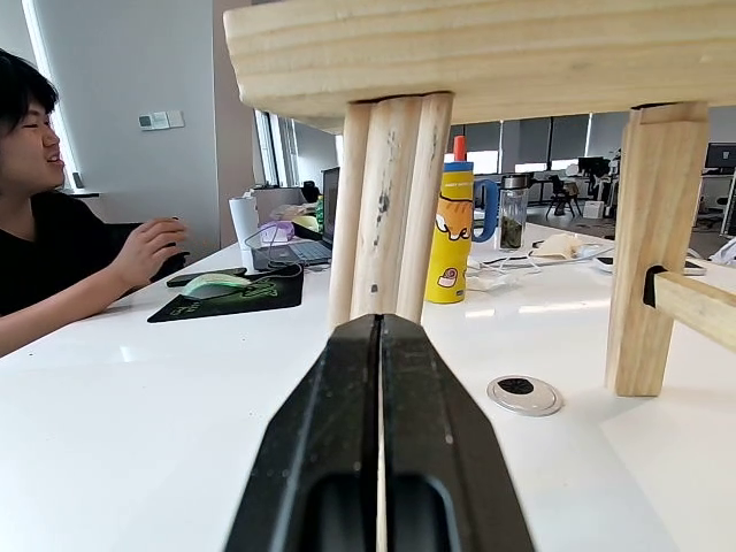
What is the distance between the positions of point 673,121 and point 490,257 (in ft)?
2.116

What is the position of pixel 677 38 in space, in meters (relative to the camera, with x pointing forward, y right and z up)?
(0.097, 0.086, 0.075)

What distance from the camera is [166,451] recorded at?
0.866ft

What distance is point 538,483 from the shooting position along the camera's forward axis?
214 mm

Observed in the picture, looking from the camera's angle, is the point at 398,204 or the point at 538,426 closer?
the point at 398,204

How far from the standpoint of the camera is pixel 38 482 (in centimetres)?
23.8

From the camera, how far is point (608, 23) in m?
0.096

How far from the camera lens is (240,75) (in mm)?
114

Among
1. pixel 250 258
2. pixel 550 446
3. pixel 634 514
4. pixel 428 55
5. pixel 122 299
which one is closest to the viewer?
pixel 428 55

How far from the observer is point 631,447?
0.237m

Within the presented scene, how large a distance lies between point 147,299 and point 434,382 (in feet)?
2.572

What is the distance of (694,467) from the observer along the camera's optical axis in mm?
217

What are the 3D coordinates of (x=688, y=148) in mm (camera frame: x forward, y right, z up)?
(191, 172, 84)

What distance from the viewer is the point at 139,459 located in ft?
0.845

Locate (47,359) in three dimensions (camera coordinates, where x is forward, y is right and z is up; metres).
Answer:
(0.440, -0.416, -0.074)

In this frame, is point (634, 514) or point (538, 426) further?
point (538, 426)

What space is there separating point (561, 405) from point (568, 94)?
0.232 meters

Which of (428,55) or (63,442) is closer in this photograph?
(428,55)

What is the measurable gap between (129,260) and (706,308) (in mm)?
759

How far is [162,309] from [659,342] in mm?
685

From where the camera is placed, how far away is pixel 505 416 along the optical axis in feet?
0.905

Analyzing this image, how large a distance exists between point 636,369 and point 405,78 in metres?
0.286

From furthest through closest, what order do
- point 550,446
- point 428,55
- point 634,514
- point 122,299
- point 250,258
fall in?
point 250,258, point 122,299, point 550,446, point 634,514, point 428,55
